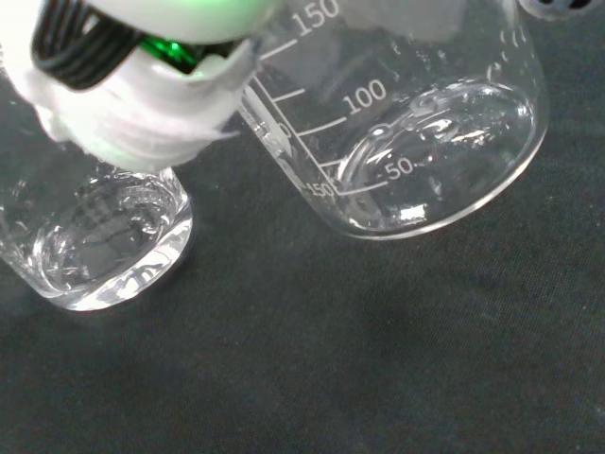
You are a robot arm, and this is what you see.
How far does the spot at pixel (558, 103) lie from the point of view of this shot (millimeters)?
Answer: 216
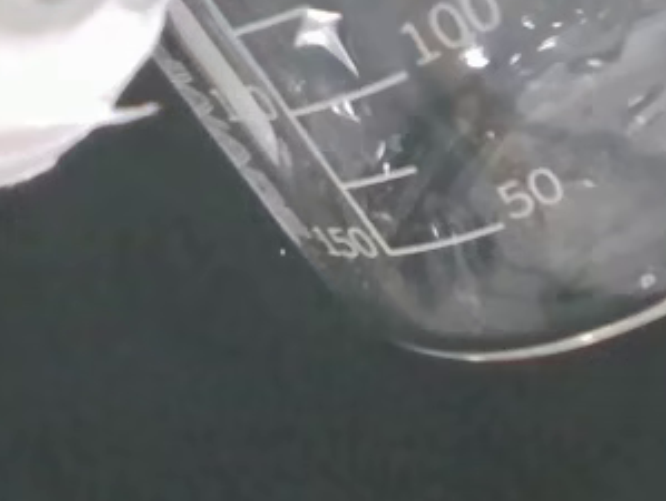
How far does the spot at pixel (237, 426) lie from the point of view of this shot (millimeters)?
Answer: 303
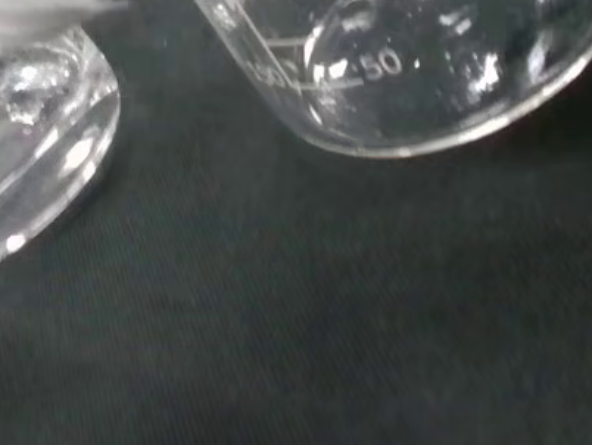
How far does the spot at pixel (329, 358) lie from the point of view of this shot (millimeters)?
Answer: 122
